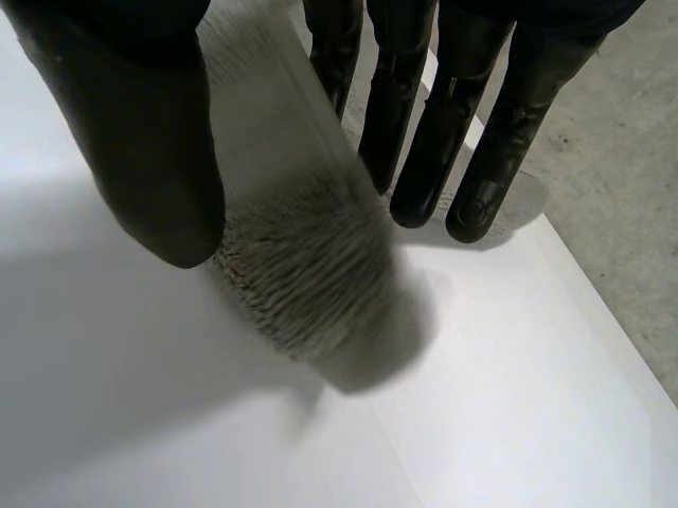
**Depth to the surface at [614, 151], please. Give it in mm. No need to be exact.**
553 mm

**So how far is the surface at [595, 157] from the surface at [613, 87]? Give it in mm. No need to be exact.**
91 mm

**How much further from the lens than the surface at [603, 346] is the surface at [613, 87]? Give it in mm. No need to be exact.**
104 mm

